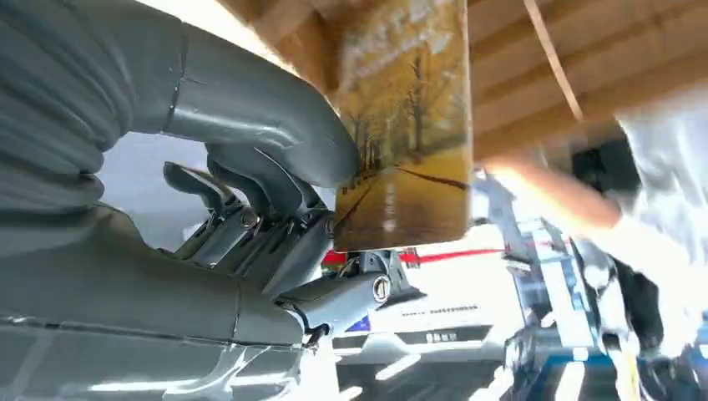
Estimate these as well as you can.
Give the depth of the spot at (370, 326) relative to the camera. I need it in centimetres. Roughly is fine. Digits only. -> 810
